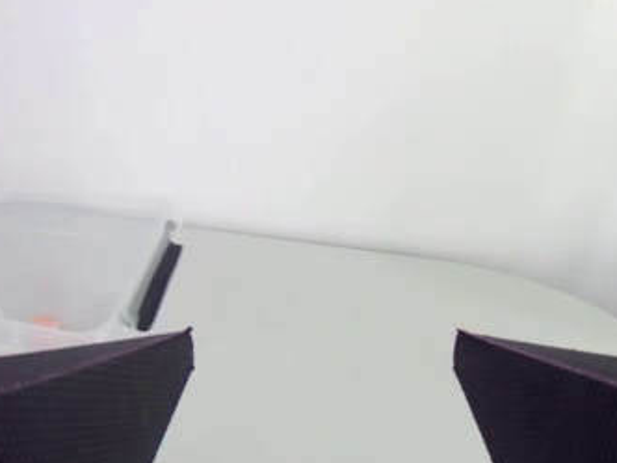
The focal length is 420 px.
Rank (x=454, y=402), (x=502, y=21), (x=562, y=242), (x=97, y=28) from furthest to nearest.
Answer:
1. (x=562, y=242)
2. (x=97, y=28)
3. (x=502, y=21)
4. (x=454, y=402)

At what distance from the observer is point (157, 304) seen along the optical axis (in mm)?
274

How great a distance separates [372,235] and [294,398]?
1.062 feet

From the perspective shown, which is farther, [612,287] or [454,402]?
[612,287]

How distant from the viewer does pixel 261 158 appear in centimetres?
61.4

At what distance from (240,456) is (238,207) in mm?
403

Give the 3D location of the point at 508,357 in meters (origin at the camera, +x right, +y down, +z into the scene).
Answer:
(0.040, 0.026, 0.076)

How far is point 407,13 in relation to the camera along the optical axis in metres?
0.489

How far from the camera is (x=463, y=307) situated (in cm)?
54.3

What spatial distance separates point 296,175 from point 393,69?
0.208 m

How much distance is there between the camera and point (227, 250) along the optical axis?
2.034 feet

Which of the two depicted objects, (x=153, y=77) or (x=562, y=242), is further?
(x=562, y=242)

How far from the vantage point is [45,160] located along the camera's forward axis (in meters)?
0.656

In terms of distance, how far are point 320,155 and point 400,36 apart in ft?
0.669

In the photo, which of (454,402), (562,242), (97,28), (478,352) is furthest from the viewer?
(562,242)

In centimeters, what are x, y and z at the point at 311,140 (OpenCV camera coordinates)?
(0.3, -13.0, 59.3)

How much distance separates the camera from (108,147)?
63.1 cm

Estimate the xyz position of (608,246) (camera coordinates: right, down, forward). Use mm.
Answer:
(532, 26, 615)

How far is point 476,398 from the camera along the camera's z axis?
8.9cm

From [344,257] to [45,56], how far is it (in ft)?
1.954

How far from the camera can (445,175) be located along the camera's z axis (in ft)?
1.950

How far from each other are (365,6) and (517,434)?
539 millimetres
